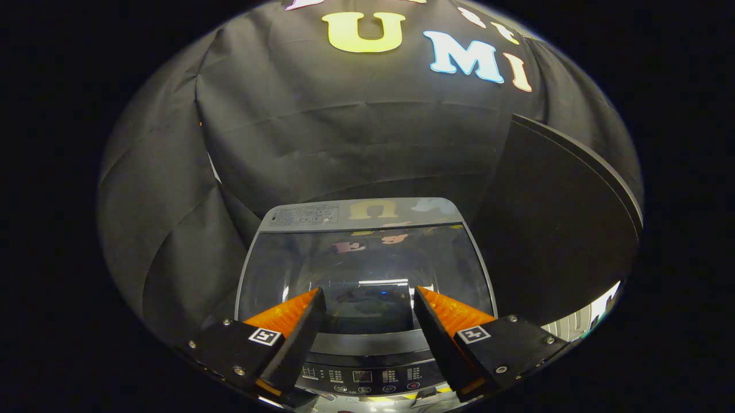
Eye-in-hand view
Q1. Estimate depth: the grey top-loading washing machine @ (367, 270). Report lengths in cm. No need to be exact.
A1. 26

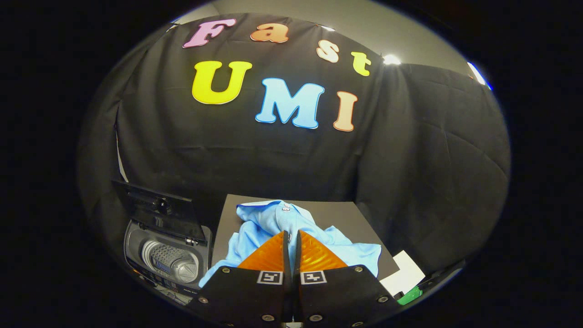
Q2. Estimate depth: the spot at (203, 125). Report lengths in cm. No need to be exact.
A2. 66

